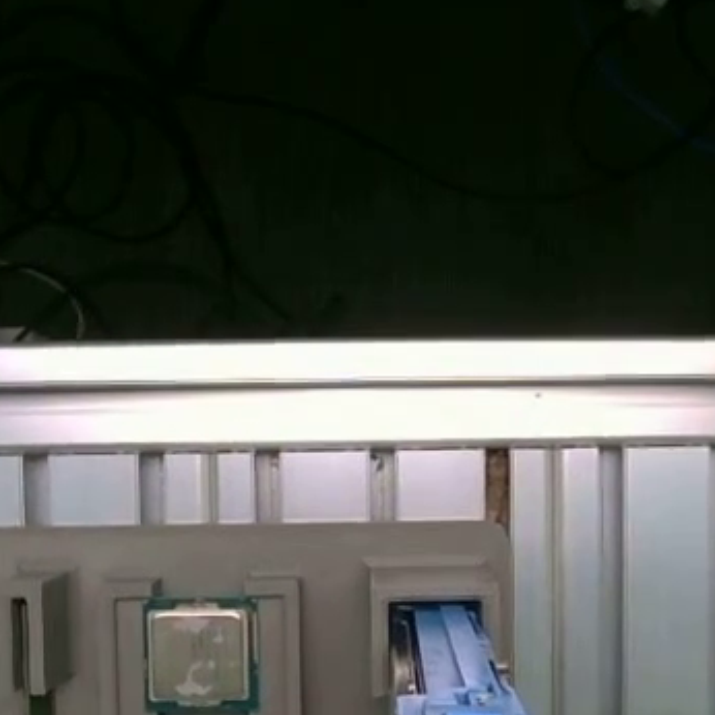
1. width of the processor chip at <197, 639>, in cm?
Around 3.4 cm.
